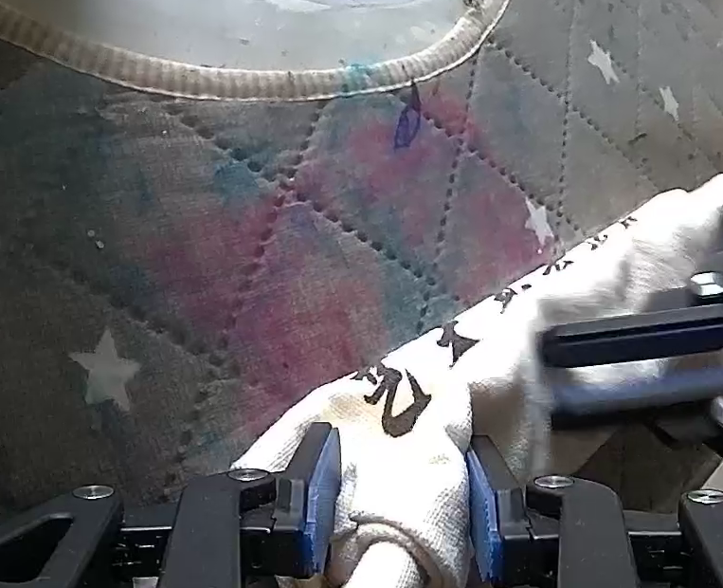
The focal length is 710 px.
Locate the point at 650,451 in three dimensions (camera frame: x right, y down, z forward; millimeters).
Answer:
(113, 63, 258)

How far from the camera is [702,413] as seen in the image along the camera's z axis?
162 mm

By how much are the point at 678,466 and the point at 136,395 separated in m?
0.219

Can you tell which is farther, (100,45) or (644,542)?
(100,45)

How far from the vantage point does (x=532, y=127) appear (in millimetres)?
265

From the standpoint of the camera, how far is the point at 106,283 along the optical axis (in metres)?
0.156

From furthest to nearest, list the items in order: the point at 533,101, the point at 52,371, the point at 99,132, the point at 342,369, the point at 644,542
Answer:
the point at 533,101, the point at 342,369, the point at 99,132, the point at 52,371, the point at 644,542

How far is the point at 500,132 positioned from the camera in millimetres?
253

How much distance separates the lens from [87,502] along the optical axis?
0.095 metres

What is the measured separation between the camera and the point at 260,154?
7.49 inches

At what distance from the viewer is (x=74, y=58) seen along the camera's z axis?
0.165 metres

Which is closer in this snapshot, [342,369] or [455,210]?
[342,369]

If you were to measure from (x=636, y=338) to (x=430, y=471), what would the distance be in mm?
71

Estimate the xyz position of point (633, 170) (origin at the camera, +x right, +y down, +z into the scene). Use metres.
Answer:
(0.123, -0.056, 0.301)

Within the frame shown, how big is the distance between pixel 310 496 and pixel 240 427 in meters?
0.056

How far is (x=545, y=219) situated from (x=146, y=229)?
0.149 meters

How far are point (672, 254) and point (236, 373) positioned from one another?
13.0cm

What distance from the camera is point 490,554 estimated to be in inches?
3.97

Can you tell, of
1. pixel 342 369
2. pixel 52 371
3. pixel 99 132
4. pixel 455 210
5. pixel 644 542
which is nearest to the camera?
pixel 644 542

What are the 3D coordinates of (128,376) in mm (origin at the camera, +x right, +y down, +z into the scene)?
(-53, 19, 154)

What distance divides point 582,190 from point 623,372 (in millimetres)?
110

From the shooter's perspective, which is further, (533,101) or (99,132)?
(533,101)

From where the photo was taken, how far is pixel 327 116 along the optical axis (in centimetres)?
20.7
